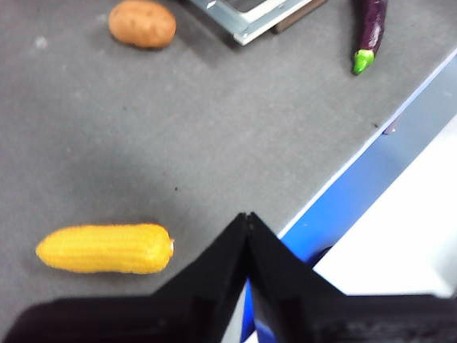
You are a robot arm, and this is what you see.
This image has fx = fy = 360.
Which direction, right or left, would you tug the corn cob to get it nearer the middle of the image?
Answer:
right
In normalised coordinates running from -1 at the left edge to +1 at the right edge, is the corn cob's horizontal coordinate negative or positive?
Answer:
negative
